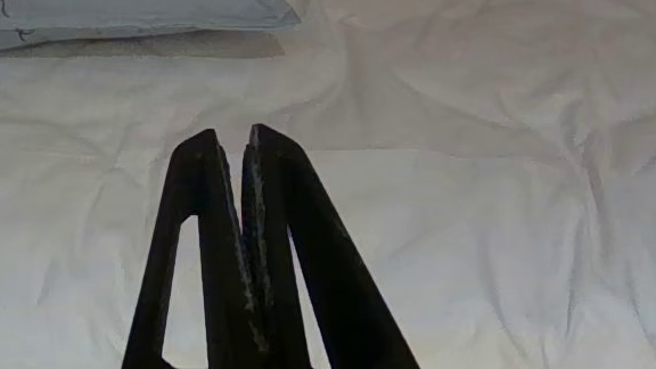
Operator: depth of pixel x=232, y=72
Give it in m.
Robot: 0.528 m
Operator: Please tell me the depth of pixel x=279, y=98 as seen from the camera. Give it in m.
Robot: 0.509 m
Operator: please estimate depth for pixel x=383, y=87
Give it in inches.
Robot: 20.9 in
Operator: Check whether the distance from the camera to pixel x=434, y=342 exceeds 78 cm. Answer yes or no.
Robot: No
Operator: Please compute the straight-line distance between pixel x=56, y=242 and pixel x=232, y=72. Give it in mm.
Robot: 193 mm
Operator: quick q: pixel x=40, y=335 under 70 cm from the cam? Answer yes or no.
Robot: Yes
